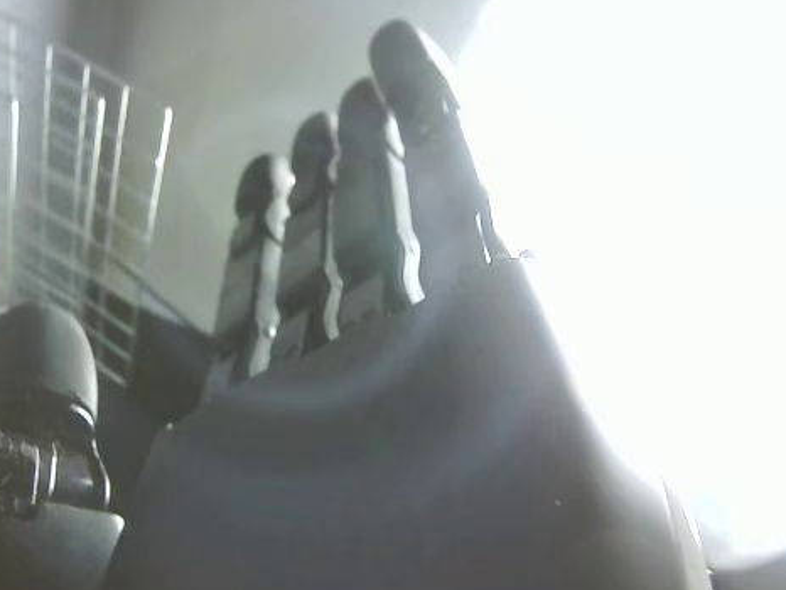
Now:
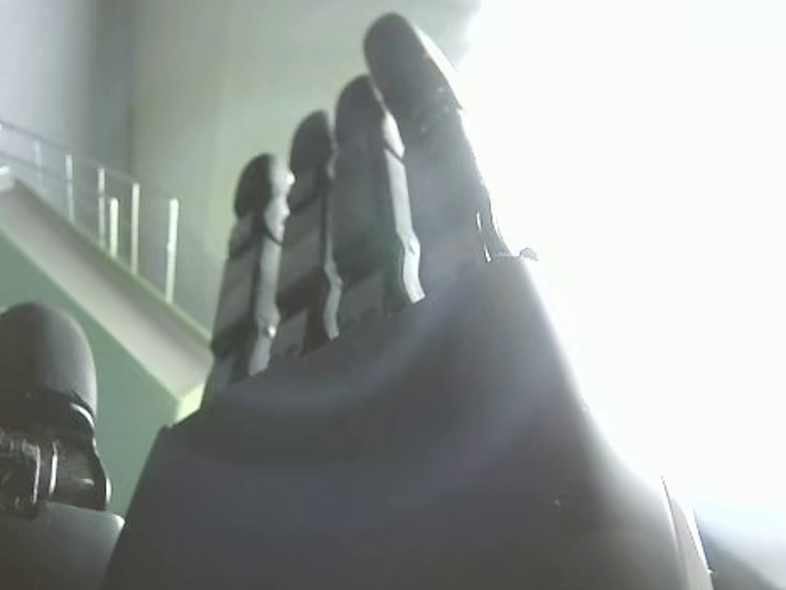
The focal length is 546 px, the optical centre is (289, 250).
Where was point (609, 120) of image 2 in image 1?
[623, 87]
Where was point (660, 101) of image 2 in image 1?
[677, 73]
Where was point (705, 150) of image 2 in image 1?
[711, 130]
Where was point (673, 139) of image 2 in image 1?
[682, 114]
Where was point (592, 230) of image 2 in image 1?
[585, 200]
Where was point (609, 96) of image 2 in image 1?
[627, 61]
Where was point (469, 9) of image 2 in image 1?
out of view
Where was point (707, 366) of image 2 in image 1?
[669, 347]
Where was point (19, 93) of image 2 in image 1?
out of view
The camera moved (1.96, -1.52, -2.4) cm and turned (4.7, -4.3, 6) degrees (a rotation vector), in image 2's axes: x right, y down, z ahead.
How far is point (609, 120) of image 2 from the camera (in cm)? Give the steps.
Same point in image 1: (623, 87)
Lens distortion: small
With the camera's turn undone = (623, 87) rotated by (-4.7, 4.3, -6) degrees = (656, 91)
Parallax in x = 656 − 609 = 47 px
Pixels from centre = 656 − 289 = 367 px
Depth = (focal length × move right − pixels from centre × move ahead) ÷ parallax = (546 × 1.96 − 367 × (-2.4)) ÷ 47 = (1070.16 − (-880.8)) ÷ 47 = 1950.96 ÷ 47 = 41.5 cm
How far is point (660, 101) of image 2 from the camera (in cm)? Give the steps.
Same point in image 1: (677, 73)
Lens distortion: small
With the camera's turn undone = (677, 73) rotated by (-4.7, 4.3, -6) degrees = (711, 70)
Parallax in x = 711 − 660 = 51 px
Pixels from centre = 711 − 289 = 422 px
Depth = (focal length × move right − pixels from centre × move ahead) ÷ parallax = (546 × 1.96 − 422 × (-2.4)) ÷ 51 = (1070.16 − (-1012.8)) ÷ 51 = 2082.96 ÷ 51 = 40.8 cm
